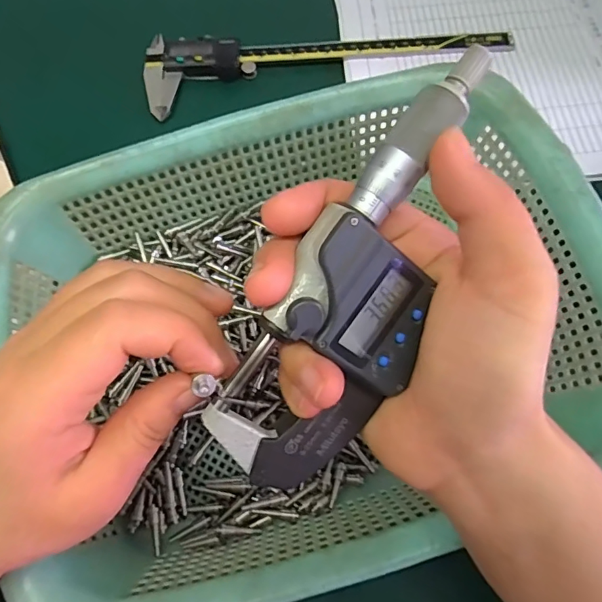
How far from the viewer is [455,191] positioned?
145mm

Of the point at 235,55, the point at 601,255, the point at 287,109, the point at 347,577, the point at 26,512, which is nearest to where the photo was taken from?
the point at 26,512

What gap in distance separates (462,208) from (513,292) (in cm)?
2.9

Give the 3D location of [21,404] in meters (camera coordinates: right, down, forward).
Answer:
(-0.080, 0.030, 0.137)

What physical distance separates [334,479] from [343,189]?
6.40 inches

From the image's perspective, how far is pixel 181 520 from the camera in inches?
10.13

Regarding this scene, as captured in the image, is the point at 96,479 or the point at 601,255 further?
the point at 601,255

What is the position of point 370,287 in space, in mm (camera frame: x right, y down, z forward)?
(22, -4, 152)

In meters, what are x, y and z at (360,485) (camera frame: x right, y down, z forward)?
(0.032, 0.100, 0.260)

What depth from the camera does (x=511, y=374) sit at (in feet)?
0.45

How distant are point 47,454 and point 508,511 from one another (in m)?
0.14

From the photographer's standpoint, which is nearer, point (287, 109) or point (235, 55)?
point (287, 109)

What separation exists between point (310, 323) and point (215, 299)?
0.169 feet

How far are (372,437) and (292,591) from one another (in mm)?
71

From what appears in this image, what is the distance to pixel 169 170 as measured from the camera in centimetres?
26.8

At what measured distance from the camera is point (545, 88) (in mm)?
353

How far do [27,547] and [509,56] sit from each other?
1.371 feet

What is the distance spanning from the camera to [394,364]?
0.16 m

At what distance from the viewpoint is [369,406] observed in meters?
0.17

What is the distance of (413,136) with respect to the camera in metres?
0.15

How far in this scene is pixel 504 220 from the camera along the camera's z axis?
13.8 centimetres

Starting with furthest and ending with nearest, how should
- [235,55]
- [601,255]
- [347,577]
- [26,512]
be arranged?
1. [235,55]
2. [601,255]
3. [347,577]
4. [26,512]
